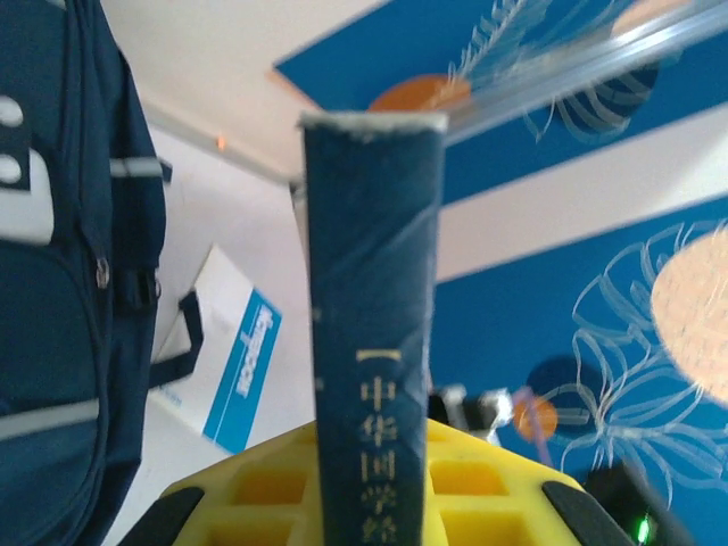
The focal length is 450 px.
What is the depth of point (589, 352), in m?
0.61
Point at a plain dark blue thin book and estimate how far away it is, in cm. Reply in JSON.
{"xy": [372, 164], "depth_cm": 4.2}
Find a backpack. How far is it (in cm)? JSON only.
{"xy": [82, 193], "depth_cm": 29.8}
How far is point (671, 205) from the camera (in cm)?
59.0
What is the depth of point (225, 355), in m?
0.48
